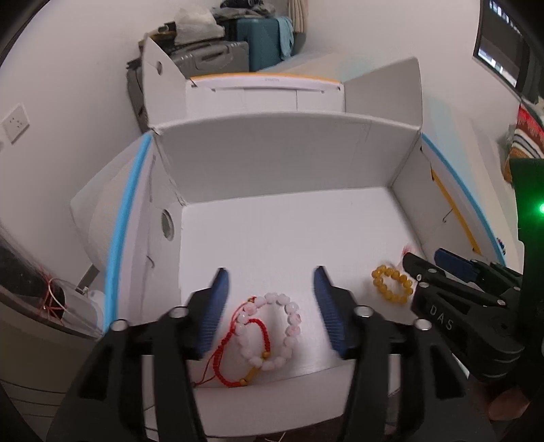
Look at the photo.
Operator: Order the point at [354, 255] and the point at [113, 259] by distance to the camera: which is closest? Use a full sentence.
Robot: Between the point at [354, 255] and the point at [113, 259], the one closer to the camera is the point at [113, 259].
Operator: How far off is the point at [155, 136] from the point at [365, 179]? [centimetres] Use a full sentence.
Robot: Going straight from the point at [365, 179] to the point at [155, 136] covers 27.9 cm.
Operator: Is the point at [240, 130] farther from the camera than the point at [240, 173], or is it the other way around? Use a full sentence.
Robot: As for the point at [240, 130] and the point at [240, 173], the farther away is the point at [240, 173].
Operator: Depth to the point at [365, 179], please. [centimetres] Use a full sentence.
Robot: The point at [365, 179] appears at a camera distance of 28.4 cm.
Operator: Need depth of the point at [227, 174] from the camera. [centimetres] Use a full sentence.
Robot: The camera depth at the point at [227, 174] is 23.7 cm.
Operator: camera to the point at [155, 136] distance pls
[centimetres] Use a full sentence.
Robot: The z-distance from the camera to the point at [155, 136] is 16.9 cm.
Operator: Using depth, how far is the point at [354, 255] from the point at [227, 174]? [centimetres] Use a full sentence.
Robot: The straight-line distance between the point at [354, 255] and the point at [227, 174] is 17.9 cm.
